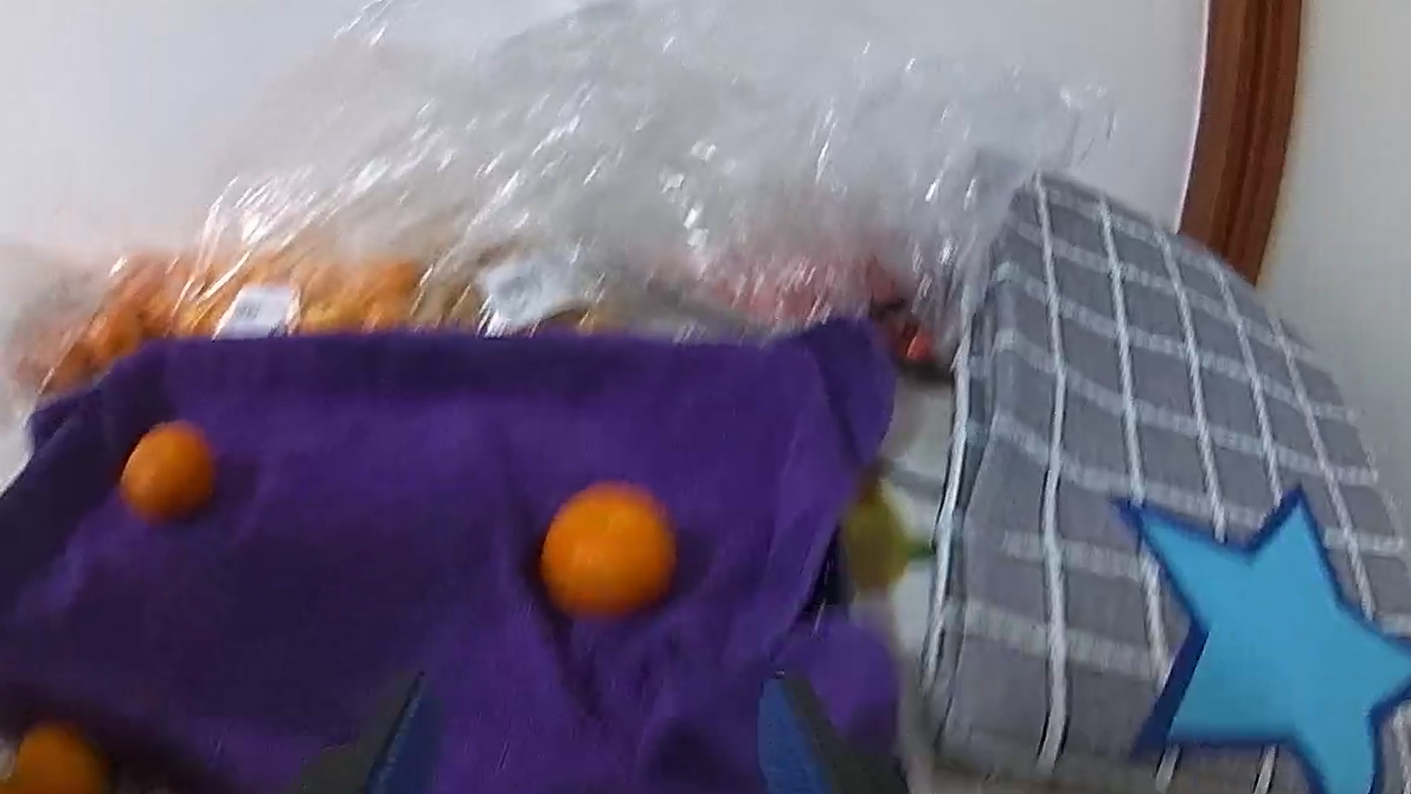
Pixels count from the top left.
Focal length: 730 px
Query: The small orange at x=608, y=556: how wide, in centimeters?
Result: 4.0 centimeters.
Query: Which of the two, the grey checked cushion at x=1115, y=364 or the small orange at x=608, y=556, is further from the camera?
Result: The grey checked cushion.
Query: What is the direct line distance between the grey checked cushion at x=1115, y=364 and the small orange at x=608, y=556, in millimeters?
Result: 235 millimeters.
